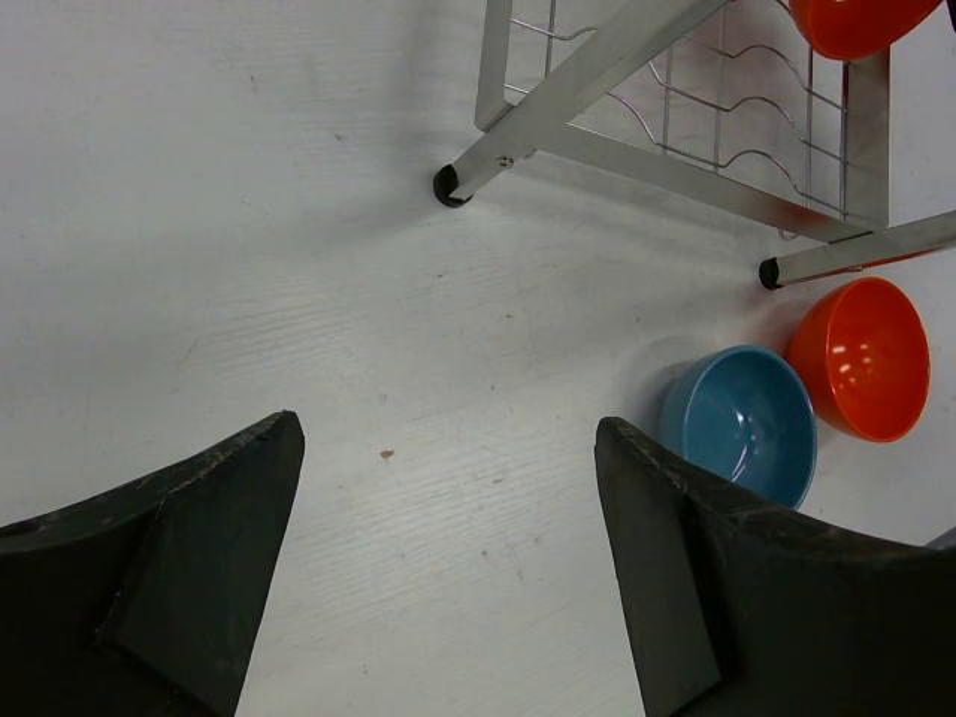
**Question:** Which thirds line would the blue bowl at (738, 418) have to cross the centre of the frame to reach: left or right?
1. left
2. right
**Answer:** 1

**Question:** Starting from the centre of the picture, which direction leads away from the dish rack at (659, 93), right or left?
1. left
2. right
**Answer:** 1

